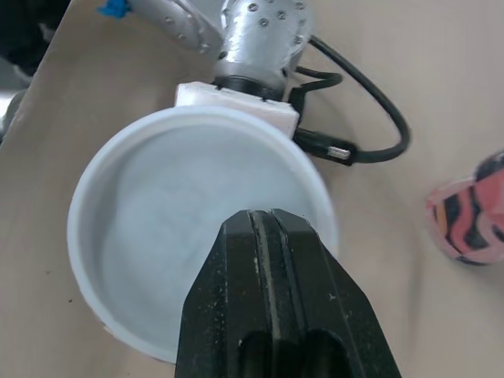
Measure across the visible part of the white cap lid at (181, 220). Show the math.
Real size ≈ 6.7 cm
Endpoints: (79, 287), (296, 146)
Size in the image = sqrt((296 - 79)^2 + (287 - 146)^2) = 259 px
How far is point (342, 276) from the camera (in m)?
0.07
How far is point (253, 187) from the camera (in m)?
0.10
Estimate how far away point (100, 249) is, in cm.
9.9
